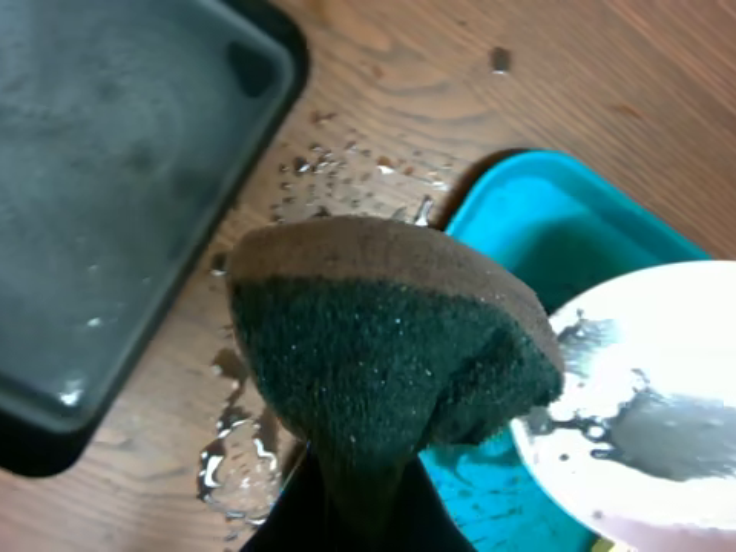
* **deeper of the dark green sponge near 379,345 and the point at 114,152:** the point at 114,152
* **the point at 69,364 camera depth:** 27.9cm
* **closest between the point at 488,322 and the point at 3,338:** the point at 488,322
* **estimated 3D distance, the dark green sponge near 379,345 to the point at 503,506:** 33.5cm
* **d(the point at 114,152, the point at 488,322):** 25.2cm
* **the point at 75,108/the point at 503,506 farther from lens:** the point at 503,506
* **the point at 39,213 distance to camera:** 26.0cm
